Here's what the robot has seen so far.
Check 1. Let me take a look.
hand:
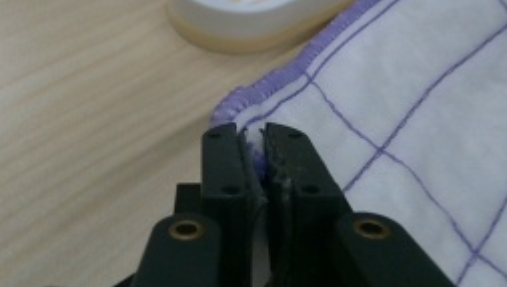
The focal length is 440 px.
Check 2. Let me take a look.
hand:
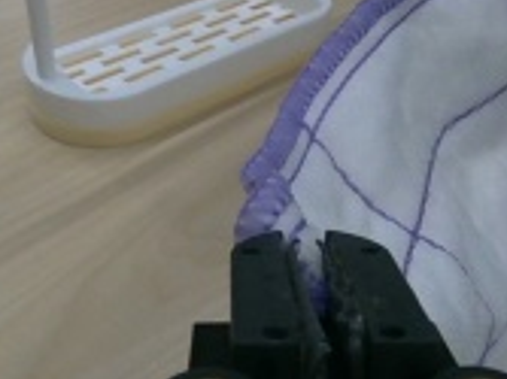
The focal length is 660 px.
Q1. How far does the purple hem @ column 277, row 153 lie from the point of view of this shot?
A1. 0.143 metres

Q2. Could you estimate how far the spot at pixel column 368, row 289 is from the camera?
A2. 0.089 metres

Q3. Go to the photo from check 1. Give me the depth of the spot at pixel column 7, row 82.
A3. 0.177 metres

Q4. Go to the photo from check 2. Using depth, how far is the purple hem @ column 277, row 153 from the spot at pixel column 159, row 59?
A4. 0.192 metres

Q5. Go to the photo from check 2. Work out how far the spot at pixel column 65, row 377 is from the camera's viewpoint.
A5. 0.198 metres

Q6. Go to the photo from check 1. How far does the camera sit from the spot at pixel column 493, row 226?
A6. 0.149 metres

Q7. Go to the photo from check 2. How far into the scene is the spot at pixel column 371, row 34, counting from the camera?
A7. 0.178 metres

